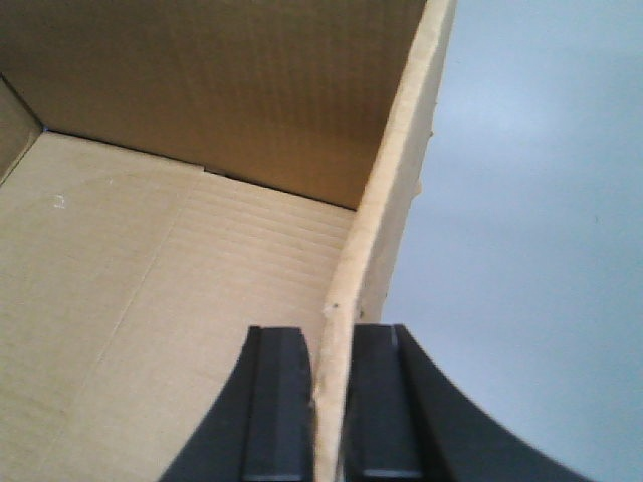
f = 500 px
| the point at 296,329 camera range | 97 mm |
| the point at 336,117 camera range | 257 mm |
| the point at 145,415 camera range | 270 mm |
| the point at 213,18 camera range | 225 mm |
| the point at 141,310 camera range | 299 mm |
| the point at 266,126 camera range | 284 mm |
